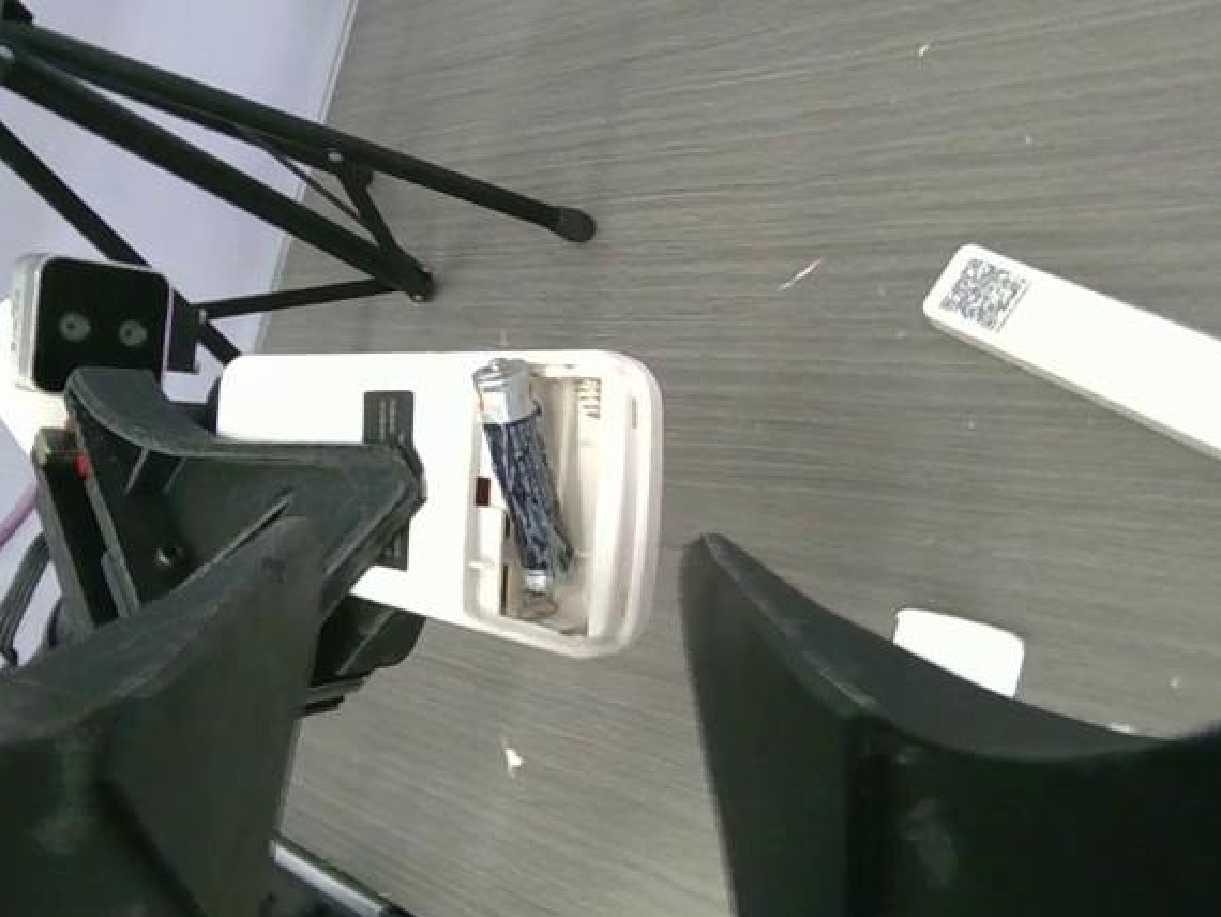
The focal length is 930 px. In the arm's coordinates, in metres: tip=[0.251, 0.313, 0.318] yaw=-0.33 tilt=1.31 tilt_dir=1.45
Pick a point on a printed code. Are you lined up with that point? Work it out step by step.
Printed code: pixel (988, 290)
Where the gripper would land if lowered vertically: (566, 574)
Offset right in the picture ≈ 0.039 m
Offset up in the picture ≈ 0.160 m
Picture right, in the arm's axes = (cos(yaw), sin(yaw)) = (cos(-0.33), sin(-0.33)) = (0.946, -0.324)
Picture up, in the arm's axes = (-sin(yaw), cos(yaw)) = (0.324, 0.946)
Move = offset right * picture right + offset up * picture up = 0.039 * (0.946, -0.324) + 0.160 * (0.324, 0.946) = (0.089, 0.139) m
Goal = tip + move = (0.251, 0.313) + (0.089, 0.139) = (0.340, 0.452) m
Distance to move = sqrt(0.089^2 + 0.139^2) = 0.165 m
Lined up (within 0.02 m)? 0.165 >= 0.02, so no
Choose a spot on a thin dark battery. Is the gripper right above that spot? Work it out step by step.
Thin dark battery: pixel (502, 380)
Where the gripper would land if lowered vertically: (566, 574)
Offset right in the picture ≈ -0.002 m
Offset up in the picture ≈ 0.032 m
Picture right, in the arm's axes = (cos(yaw), sin(yaw)) = (cos(-0.33), sin(-0.33)) = (0.946, -0.324)
Picture up, in the arm's axes = (-sin(yaw), cos(yaw)) = (0.324, 0.946)
Move = offset right * picture right + offset up * picture up = -0.002 * (0.946, -0.324) + 0.032 * (0.324, 0.946) = (0.008, 0.031) m
Goal = tip + move = (0.251, 0.313) + (0.008, 0.031) = (0.259, 0.344) m
Distance to move = sqrt(0.008^2 + 0.031^2) = 0.032 m
Lined up (within 0.02 m)? 0.032 >= 0.02, so no
